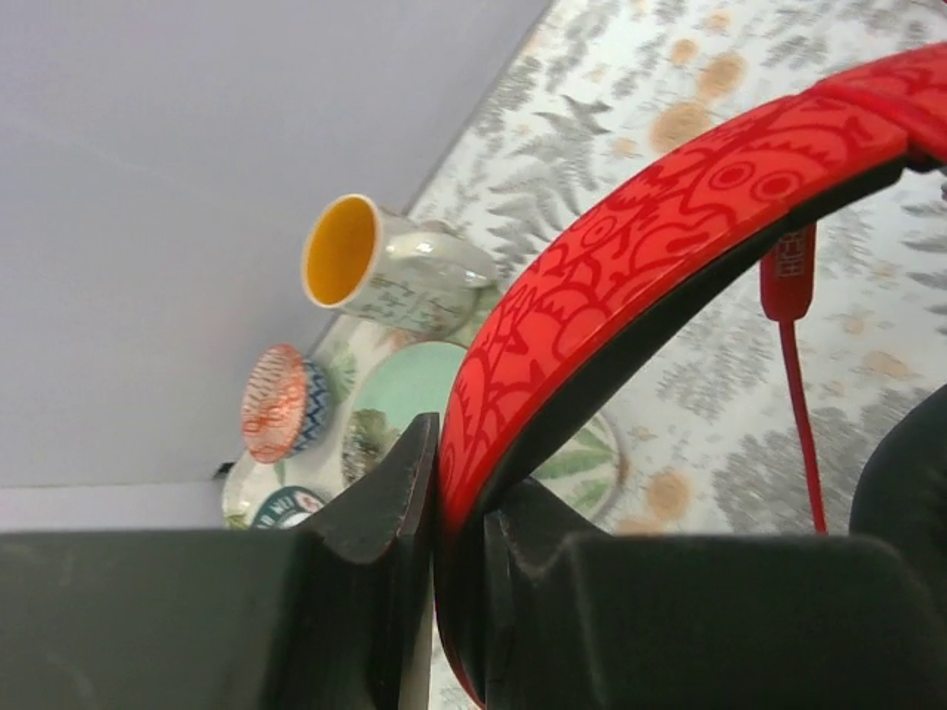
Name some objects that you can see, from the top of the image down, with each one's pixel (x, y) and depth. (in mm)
- white floral mug: [361, 259], 474 mm
- red patterned bowl: [278, 392], 617 mm
- green plate: [589, 471], 406 mm

